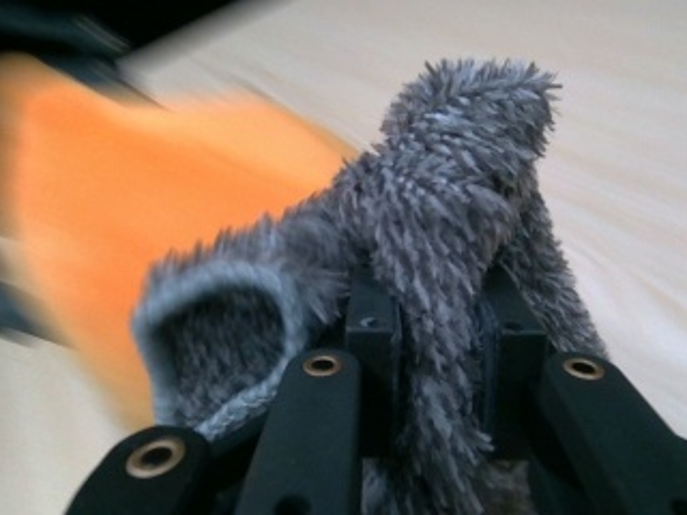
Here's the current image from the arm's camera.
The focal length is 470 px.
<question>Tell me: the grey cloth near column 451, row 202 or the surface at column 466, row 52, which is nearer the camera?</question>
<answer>grey cloth near column 451, row 202</answer>
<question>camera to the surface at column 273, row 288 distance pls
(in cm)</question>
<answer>9.0</answer>
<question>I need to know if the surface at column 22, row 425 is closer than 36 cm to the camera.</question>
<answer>yes</answer>
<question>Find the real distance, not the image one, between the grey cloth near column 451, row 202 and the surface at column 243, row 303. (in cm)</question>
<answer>4.6</answer>
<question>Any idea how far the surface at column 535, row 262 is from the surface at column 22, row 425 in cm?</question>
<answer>23.1</answer>
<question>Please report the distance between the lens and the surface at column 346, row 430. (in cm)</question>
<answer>5.7</answer>
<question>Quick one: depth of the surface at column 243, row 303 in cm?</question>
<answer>9.5</answer>
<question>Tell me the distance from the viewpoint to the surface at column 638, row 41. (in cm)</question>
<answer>30.2</answer>
